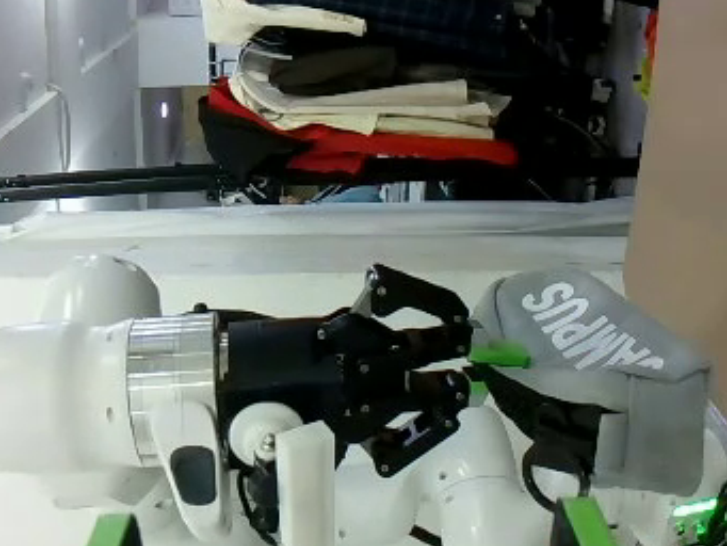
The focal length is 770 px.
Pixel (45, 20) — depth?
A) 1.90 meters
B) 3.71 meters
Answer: B
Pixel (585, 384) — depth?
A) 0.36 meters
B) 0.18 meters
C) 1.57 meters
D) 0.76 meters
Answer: A
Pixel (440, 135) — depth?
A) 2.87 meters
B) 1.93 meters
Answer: B
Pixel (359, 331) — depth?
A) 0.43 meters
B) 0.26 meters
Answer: A
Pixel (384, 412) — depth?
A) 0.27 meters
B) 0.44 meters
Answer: B
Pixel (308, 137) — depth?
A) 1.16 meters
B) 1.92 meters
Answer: B
